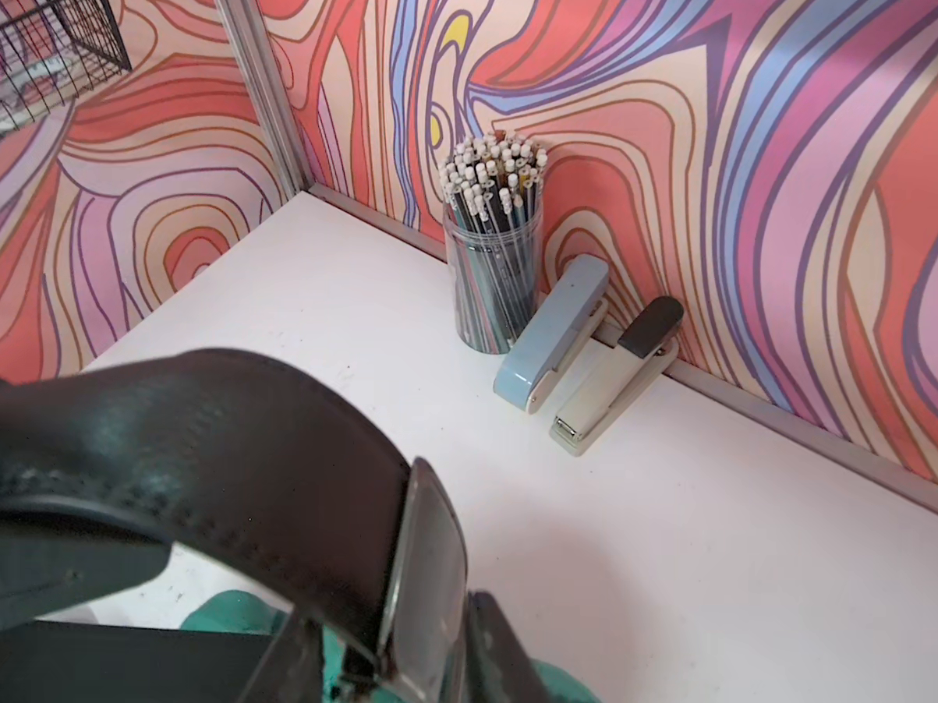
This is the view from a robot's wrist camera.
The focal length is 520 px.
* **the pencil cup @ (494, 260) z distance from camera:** 0.447 meters
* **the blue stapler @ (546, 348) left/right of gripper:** right
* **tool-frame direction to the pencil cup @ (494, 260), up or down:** down
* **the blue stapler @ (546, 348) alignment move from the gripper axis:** 0.128 meters to the right and 0.140 meters down
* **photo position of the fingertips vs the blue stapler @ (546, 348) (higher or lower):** lower
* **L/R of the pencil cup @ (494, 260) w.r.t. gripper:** right
